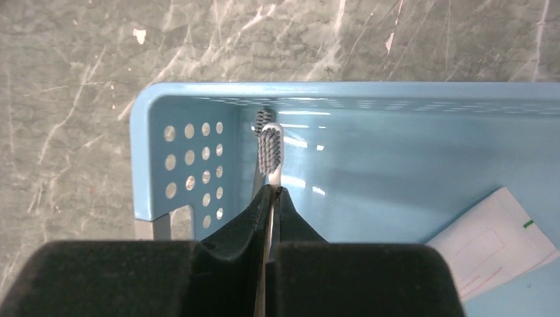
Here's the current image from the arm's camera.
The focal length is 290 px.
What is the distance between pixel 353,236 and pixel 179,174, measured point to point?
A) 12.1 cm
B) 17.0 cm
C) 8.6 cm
A
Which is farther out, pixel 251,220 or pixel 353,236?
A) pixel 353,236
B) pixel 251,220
A
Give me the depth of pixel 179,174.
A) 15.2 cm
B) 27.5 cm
A
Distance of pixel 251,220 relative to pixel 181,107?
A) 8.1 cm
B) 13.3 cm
A
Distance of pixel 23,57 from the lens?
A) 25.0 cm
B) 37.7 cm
A
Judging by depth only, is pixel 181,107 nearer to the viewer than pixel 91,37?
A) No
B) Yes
B
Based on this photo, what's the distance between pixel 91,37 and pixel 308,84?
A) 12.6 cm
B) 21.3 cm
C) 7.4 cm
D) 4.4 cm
B
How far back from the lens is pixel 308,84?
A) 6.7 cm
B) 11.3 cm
B
